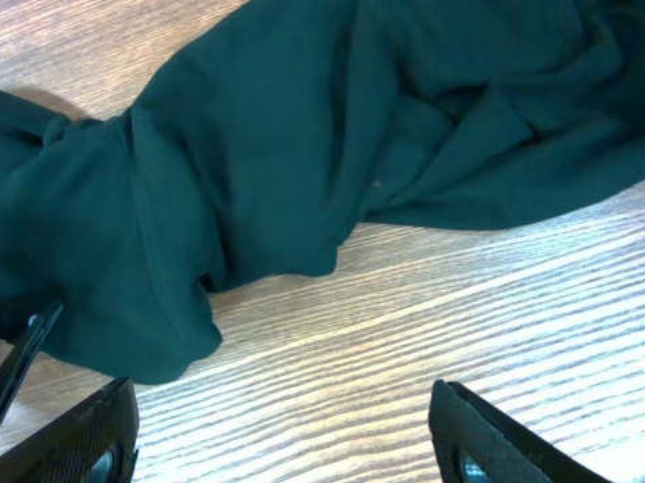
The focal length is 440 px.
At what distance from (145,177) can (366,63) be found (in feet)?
0.418

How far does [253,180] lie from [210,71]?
0.074 meters

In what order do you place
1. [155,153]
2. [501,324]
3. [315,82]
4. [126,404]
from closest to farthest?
[126,404], [155,153], [315,82], [501,324]

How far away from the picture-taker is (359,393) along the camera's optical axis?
25.4cm

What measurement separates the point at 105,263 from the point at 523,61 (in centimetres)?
24.6

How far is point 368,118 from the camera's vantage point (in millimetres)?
221

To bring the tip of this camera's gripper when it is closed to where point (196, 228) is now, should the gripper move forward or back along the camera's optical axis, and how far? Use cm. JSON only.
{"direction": "forward", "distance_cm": 10.5}

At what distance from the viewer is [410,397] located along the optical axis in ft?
0.832

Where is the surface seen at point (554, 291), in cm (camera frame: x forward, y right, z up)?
(25.7, 13.2, -2.9)

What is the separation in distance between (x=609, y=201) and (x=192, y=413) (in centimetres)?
27.3

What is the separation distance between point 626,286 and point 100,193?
290 mm

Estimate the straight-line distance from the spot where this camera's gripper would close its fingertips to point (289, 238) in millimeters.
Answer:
133

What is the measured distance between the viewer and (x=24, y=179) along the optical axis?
0.672 ft

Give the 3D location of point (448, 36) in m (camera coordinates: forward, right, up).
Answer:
(0.252, 0.071, 0.117)

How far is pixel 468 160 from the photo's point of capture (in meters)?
0.226

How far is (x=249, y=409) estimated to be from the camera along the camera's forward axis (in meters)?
0.255

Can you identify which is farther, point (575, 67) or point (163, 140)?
point (575, 67)

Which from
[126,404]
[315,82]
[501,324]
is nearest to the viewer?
[126,404]

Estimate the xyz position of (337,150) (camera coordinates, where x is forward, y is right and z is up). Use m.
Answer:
(0.224, 0.007, 0.046)

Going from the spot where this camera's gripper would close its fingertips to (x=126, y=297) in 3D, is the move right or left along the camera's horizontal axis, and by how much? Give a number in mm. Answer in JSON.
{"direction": "left", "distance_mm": 90}

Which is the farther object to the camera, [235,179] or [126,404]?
[235,179]

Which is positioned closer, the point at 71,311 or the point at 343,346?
the point at 71,311

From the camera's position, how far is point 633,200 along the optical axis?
26.0 cm

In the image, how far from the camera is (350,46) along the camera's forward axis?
0.242 m

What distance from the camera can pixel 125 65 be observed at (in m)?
0.274

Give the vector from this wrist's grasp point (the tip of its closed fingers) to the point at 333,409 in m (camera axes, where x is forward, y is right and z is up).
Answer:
(0.159, 0.013, -0.063)

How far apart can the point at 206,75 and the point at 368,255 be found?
0.139 metres
